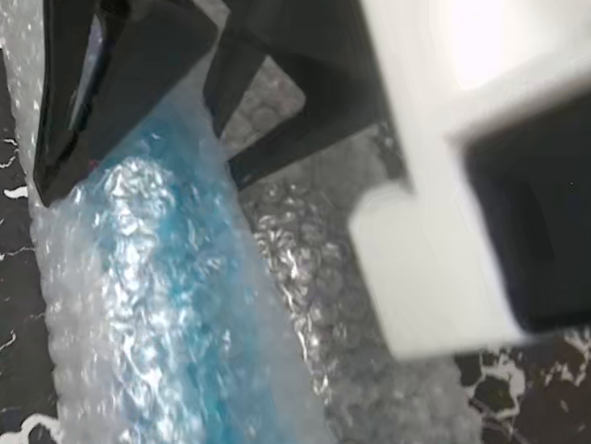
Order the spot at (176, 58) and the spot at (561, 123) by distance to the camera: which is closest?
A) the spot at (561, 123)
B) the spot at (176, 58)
A
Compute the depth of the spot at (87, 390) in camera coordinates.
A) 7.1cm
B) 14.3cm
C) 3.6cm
B
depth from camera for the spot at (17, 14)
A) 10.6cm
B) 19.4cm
B
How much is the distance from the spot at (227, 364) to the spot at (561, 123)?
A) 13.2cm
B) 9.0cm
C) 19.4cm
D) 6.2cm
B
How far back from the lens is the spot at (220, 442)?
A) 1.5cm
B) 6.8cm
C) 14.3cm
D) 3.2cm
C
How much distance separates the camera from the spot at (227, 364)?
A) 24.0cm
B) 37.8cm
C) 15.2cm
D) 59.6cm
C
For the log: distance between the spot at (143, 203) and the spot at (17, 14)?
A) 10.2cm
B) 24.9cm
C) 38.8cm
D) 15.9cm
A
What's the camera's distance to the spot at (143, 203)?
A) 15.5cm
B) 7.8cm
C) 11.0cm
A
